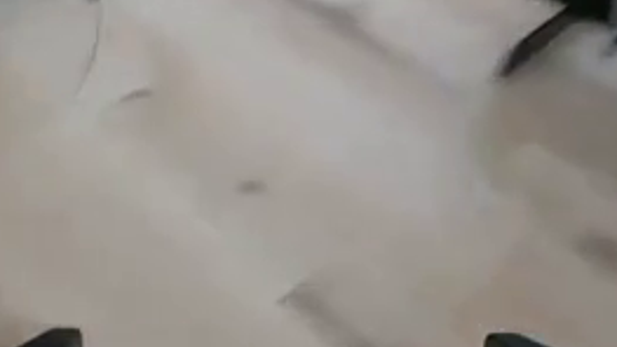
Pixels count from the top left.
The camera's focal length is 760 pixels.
Along the viewing direction, how far away is the point at (460, 118)? Use centimetres.
Answer:
around 44.2cm
Let me know whether the point at (97, 87) is farther from the camera than 30cm.
Answer:
yep
For this image, determine the depth of the point at (263, 280). Use centimetres.
Answer:
around 35.1cm
Now find how far the point at (261, 113) is from the point at (97, 87). Use centimetres.
Answer:
around 9.6cm
